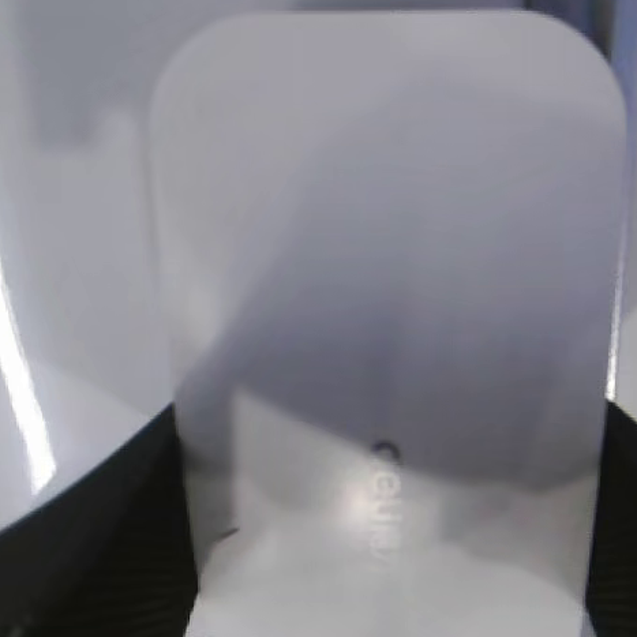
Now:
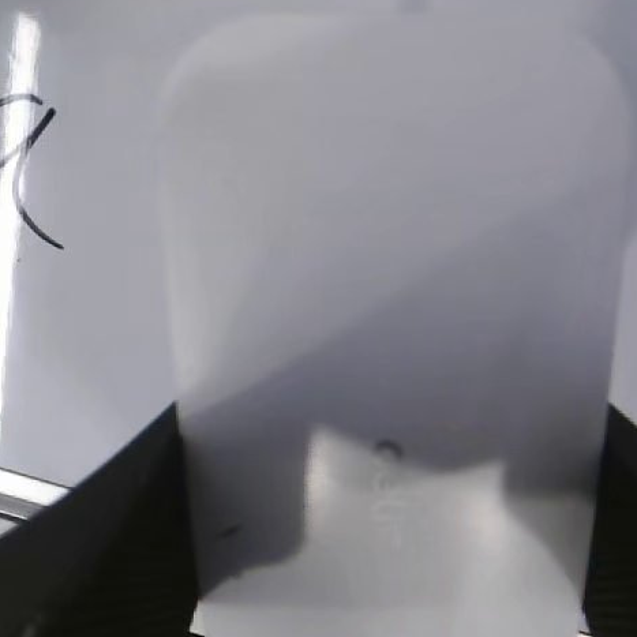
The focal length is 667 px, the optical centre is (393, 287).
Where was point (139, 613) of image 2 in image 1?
on the gripper
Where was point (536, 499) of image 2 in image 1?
moved
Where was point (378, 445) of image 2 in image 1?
moved
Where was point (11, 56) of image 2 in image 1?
out of view
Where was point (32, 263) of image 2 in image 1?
out of view
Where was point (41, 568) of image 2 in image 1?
on the gripper
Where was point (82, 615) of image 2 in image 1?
on the gripper
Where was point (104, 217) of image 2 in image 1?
out of view
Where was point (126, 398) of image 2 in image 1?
out of view
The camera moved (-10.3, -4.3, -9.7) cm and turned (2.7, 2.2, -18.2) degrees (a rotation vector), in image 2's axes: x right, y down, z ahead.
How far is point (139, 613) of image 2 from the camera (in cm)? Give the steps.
In image 1: it moves with the camera, so can't triangulate
Estimated depth ≈ 8.2 cm
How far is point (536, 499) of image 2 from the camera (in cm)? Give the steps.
In image 1: it moved, so can't triangulate
Estimated depth ≈ 9.9 cm
